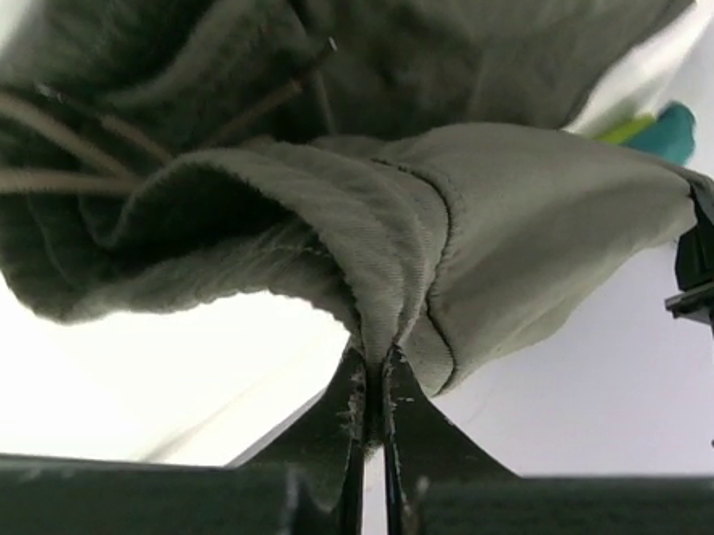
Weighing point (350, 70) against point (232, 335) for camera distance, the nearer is point (350, 70).
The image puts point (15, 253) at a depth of 20.3 centimetres.
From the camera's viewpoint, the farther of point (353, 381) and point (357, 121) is point (357, 121).
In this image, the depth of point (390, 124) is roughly 30.4 centimetres.
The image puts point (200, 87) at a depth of 20.4 centimetres.
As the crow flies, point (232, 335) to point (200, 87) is 26.2 centimetres.
